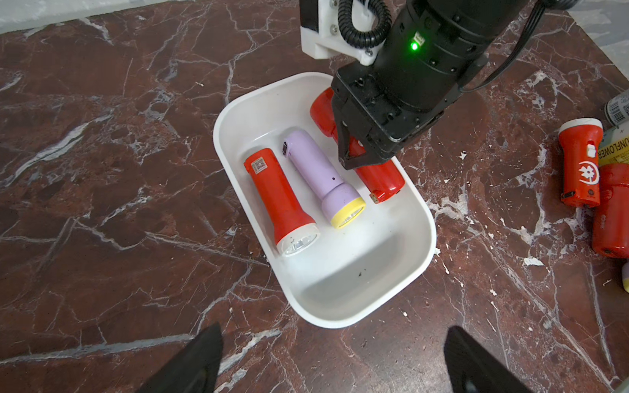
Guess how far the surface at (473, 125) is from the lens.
That's 14.8 in.
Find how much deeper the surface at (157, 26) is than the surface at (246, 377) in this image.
About 5.1 in.
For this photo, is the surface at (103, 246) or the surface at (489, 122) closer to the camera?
The closer one is the surface at (103, 246).
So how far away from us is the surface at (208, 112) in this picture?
13.9 in.
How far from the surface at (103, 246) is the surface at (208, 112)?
It's about 7.4 in.
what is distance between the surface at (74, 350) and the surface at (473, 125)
Roughly 21.4 in.
